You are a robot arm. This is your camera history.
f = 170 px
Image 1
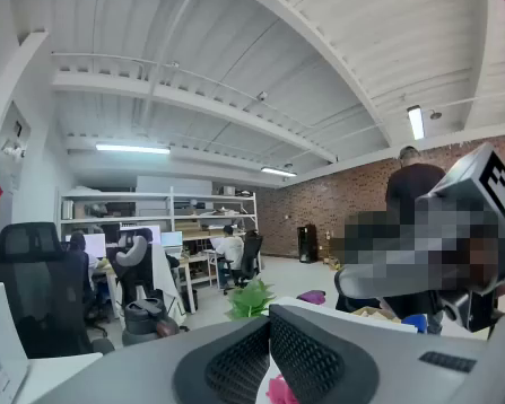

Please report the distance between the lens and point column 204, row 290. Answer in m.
2.68 metres
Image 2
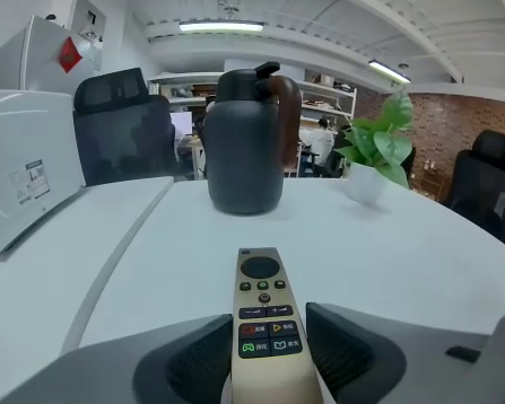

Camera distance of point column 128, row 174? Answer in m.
0.69 metres
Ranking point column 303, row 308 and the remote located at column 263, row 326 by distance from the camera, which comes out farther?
Point column 303, row 308
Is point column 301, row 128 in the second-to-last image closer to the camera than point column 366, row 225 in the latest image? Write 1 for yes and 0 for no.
0
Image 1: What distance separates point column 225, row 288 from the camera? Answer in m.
2.64 metres
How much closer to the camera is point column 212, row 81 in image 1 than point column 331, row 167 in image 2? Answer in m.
0.37 metres
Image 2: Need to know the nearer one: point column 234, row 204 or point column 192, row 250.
Point column 192, row 250
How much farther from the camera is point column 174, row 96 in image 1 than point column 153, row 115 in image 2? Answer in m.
1.12 metres
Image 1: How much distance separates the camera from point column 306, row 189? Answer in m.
4.98 metres
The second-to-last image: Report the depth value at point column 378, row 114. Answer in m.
2.11 metres
